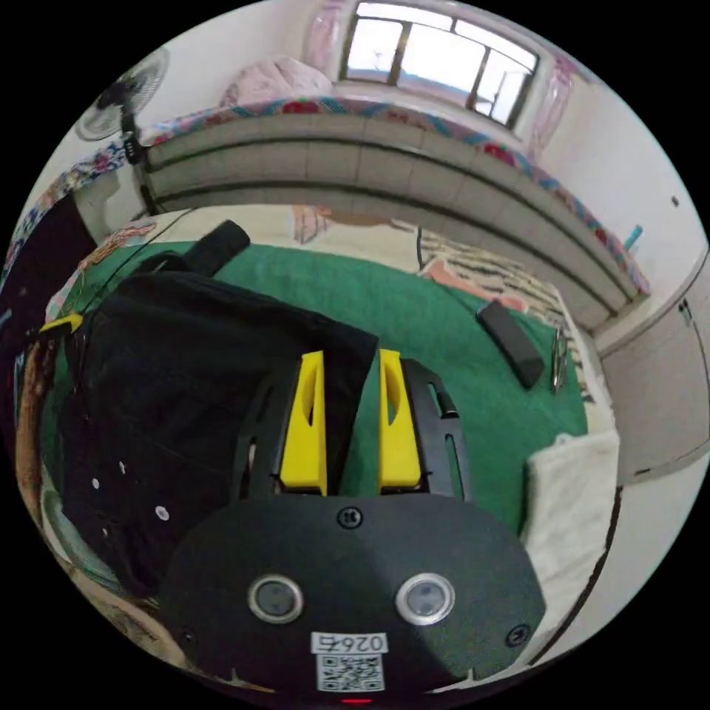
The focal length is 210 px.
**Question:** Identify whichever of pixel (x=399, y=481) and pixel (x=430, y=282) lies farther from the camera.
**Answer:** pixel (x=430, y=282)

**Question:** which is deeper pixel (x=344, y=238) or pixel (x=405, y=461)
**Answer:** pixel (x=344, y=238)

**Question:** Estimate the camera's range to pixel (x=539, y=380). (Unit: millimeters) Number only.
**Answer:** 326

